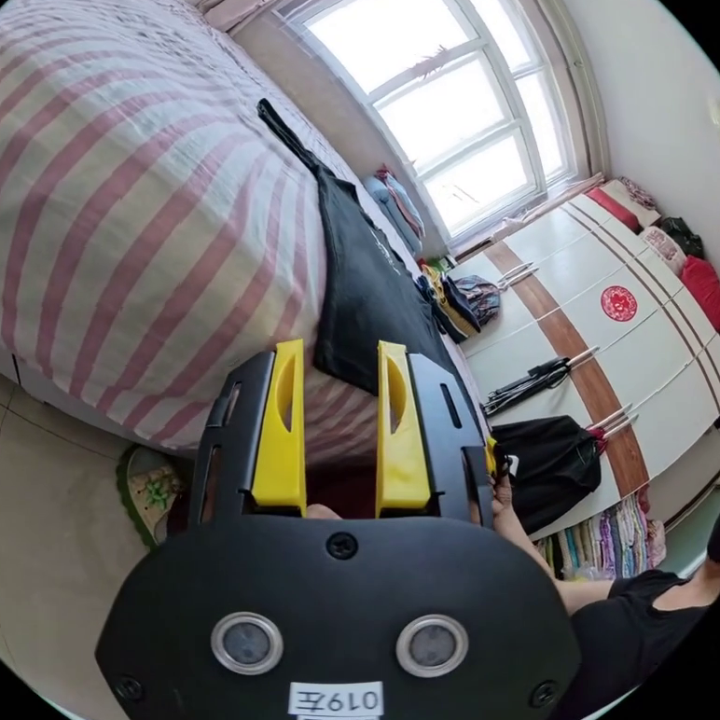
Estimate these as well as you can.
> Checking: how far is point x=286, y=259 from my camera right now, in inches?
About 7.6in.
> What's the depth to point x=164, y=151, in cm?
9.7cm, roughly.
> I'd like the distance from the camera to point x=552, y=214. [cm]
Maybe 205.2cm.
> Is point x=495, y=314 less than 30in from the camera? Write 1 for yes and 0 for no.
0
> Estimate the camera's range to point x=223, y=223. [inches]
That's 5.4in.
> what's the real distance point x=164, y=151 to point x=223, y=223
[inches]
They're about 2.5in apart.
